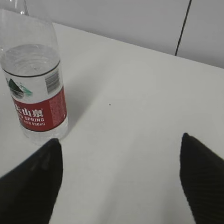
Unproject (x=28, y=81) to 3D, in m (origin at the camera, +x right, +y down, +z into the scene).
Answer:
(-0.089, -0.032, 0.249)

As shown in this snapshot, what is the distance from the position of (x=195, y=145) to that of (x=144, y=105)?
29.8cm

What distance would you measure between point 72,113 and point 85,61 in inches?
6.07

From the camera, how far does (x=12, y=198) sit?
0.072 m

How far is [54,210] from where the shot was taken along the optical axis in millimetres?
271

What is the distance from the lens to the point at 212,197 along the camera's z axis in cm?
8.2

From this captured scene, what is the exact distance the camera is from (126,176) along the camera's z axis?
0.304 m

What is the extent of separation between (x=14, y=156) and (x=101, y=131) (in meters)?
0.124

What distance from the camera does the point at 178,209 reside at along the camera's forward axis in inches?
10.88

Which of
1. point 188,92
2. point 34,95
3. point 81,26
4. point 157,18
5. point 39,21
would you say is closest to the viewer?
point 39,21

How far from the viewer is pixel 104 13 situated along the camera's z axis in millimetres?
541

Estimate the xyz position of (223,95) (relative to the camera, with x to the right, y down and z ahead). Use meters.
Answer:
(0.213, -0.032, 0.430)

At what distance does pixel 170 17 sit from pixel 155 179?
1.151 ft

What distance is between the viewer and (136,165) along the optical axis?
31.5 cm

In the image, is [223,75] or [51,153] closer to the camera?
[51,153]

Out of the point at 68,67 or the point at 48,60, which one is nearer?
the point at 48,60

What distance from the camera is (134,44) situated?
547mm
